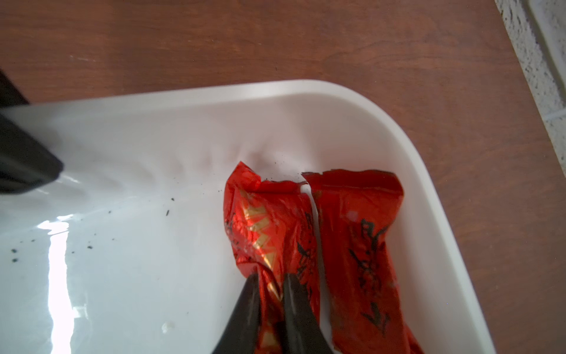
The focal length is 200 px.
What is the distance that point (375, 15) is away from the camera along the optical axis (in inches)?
7.35

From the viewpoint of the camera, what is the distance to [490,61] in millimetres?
229

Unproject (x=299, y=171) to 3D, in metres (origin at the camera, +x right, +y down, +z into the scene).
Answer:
(0.016, -0.002, 0.129)

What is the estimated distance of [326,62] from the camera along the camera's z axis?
6.28 inches

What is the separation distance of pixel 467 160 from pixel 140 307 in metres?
0.273

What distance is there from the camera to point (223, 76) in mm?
132

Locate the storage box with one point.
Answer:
(336,91)

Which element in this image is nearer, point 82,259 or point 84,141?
point 84,141

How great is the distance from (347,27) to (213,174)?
16.6 centimetres

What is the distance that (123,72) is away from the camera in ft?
0.379

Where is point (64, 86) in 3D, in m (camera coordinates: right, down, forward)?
(-0.113, -0.044, 0.106)

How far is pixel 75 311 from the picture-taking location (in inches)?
3.61

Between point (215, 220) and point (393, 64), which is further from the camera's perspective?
point (393, 64)

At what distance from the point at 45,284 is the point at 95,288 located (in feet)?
0.064

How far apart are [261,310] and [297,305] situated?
0.046ft

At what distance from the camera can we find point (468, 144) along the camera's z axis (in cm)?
19.1

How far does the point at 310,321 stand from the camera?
67mm

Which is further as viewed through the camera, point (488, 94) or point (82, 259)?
point (488, 94)
